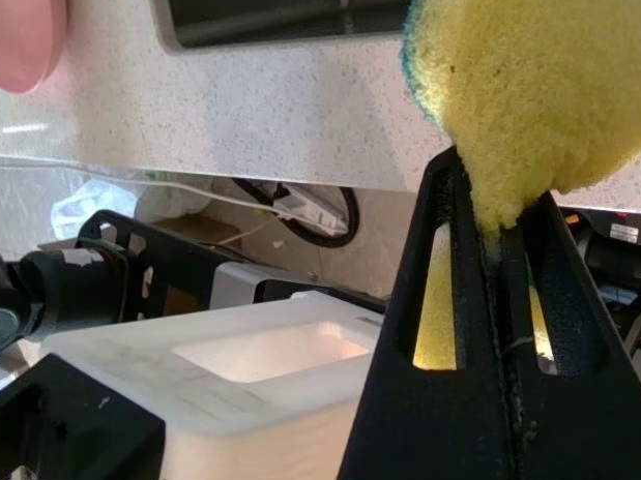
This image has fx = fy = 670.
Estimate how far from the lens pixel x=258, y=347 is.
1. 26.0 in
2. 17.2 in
2.

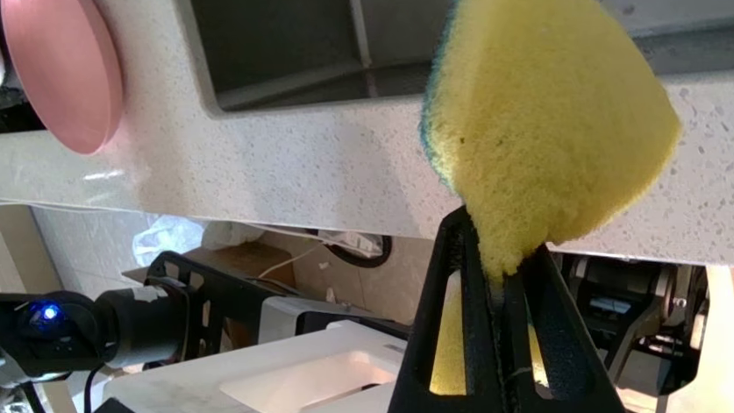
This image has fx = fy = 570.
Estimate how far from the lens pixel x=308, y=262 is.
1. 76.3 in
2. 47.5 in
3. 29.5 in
1.

